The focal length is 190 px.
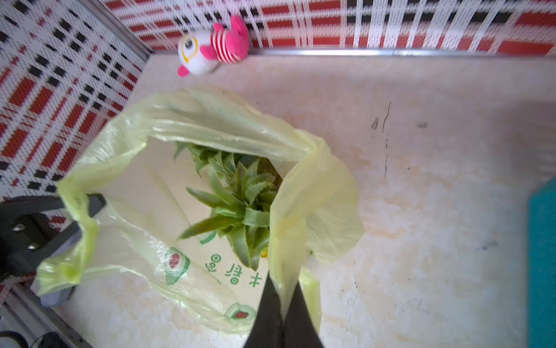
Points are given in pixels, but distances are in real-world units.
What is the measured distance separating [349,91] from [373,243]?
28.2 cm

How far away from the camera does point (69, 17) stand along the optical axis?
52.7 centimetres

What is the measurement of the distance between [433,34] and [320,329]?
555 mm

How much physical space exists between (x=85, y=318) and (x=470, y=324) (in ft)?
2.344

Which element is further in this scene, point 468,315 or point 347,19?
point 347,19

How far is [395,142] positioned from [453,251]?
17.8 centimetres

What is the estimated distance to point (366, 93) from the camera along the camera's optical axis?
39.8 centimetres

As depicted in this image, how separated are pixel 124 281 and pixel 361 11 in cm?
73.9

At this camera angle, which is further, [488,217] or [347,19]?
[347,19]

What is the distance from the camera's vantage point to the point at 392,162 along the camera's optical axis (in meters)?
0.345

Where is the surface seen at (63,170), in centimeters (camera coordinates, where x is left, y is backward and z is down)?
(64.1, -57.5, -0.4)

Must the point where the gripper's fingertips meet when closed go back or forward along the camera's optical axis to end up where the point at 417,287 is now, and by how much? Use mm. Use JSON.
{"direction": "forward", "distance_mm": 189}

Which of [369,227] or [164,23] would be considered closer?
[369,227]

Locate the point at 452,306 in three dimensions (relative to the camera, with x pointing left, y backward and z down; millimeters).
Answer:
(-238, -267, 173)

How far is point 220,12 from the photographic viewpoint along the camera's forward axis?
49.7 cm

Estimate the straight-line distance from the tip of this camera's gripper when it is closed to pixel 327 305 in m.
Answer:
0.272

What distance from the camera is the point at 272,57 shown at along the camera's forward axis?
50.2 centimetres

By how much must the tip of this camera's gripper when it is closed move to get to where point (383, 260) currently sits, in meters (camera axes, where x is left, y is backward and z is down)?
(-0.162, -0.210, 0.080)

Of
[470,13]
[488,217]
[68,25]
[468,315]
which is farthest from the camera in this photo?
[68,25]

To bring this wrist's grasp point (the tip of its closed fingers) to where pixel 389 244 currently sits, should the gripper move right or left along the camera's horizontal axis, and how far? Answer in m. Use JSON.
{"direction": "right", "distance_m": 0.174}

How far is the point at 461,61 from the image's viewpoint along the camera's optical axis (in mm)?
362

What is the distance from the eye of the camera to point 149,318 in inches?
15.21

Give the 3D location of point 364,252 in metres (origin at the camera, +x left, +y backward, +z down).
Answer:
(-0.138, -0.317, 0.122)

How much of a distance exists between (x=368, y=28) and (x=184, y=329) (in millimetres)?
683

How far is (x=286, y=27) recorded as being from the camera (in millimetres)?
485

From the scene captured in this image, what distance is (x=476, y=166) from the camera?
307 millimetres

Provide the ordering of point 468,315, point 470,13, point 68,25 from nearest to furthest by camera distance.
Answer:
point 468,315, point 470,13, point 68,25
